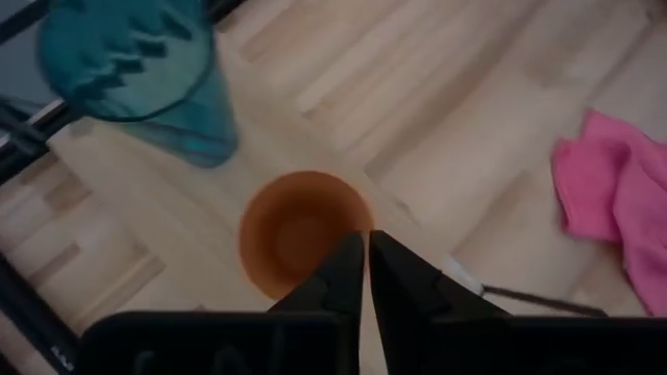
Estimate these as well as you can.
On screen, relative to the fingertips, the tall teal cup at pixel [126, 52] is higher.
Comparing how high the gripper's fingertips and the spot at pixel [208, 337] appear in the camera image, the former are higher.
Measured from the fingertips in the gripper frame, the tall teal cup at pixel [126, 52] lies 14.6 cm left, 6.6 cm up and 13.6 cm forward.
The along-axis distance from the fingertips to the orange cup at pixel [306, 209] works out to 10.2 cm.
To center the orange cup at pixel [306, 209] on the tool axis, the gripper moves 2.9 cm left and 3.0 cm down.
